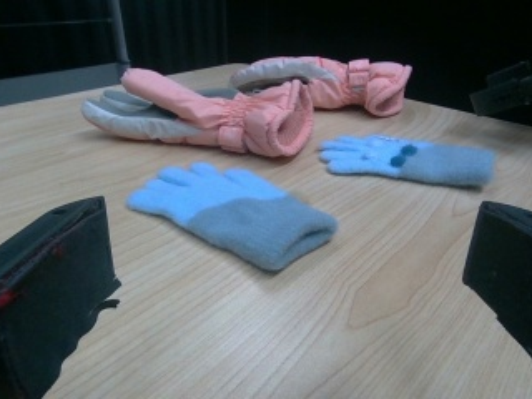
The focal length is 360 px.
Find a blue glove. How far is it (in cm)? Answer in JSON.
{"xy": [419, 162], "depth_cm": 27.8}
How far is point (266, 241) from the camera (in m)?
0.193
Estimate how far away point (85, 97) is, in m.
0.471
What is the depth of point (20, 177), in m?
0.280
